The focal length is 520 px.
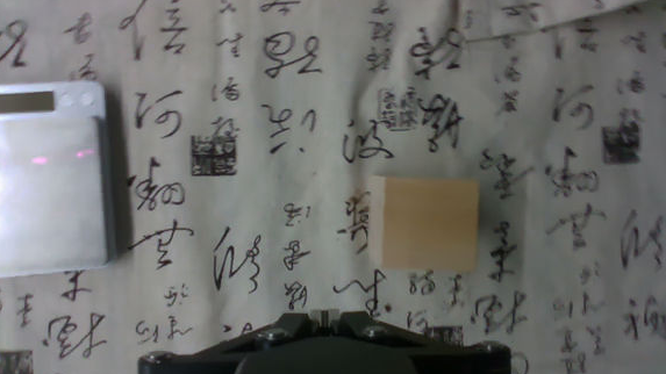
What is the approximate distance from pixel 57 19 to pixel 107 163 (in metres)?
0.103

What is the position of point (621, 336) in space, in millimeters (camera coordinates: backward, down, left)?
(-402, 113, -218)

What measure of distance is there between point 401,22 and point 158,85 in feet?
0.579

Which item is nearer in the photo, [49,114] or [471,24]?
[49,114]

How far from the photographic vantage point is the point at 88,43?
0.356 meters

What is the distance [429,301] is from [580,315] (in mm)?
116

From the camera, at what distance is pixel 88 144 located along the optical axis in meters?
0.349

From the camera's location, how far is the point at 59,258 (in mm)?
351

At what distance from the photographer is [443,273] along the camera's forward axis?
15.28 inches

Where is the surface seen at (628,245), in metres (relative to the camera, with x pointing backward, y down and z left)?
(-0.398, 0.044, -0.222)

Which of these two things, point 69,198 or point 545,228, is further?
point 545,228

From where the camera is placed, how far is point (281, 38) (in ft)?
1.209

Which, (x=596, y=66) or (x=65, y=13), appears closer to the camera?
(x=65, y=13)

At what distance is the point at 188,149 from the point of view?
1.203 feet

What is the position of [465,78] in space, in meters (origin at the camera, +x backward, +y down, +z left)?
(-0.381, -0.079, -0.097)

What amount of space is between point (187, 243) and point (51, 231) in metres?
0.087

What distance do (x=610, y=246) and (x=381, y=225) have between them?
0.192 m

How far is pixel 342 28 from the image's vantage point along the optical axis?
0.371 metres

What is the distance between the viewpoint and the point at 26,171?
1.135 feet

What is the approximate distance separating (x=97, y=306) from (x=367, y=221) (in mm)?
198

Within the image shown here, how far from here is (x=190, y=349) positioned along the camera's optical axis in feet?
1.229
